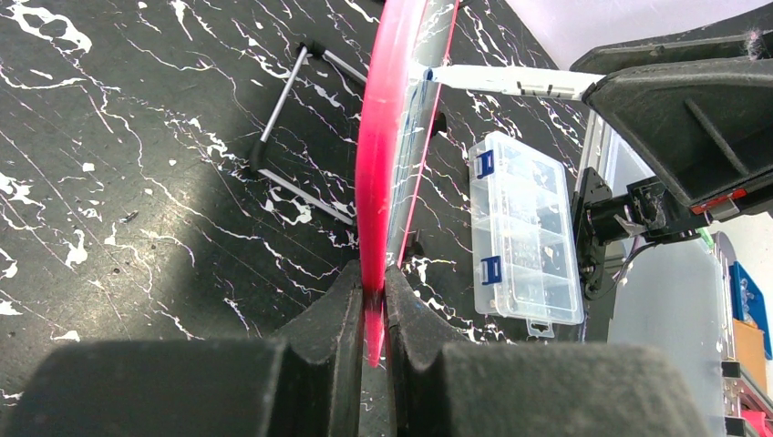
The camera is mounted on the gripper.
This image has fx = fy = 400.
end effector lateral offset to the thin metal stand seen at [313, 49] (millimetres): 60 left
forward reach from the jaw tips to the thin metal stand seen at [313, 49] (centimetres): 27.5
